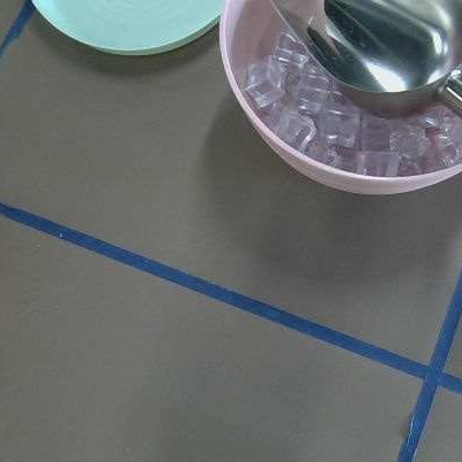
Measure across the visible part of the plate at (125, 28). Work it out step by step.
Real size ≈ 12.0 cm
Edges: (56, 27), (210, 27)
Size in the image = 210 - 56 = 154 px
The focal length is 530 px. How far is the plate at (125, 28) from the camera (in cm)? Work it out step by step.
Depth = focal length × real size / size in the image = 530 × 12.0 / 154 = 41.3 cm
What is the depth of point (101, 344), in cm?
37.4
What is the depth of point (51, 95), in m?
0.41
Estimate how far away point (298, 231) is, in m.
0.39
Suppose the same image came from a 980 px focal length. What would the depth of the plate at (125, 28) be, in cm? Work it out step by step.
Depth = focal length × real size / size in the image = 980 × 12.0 / 154 = 76.4 cm
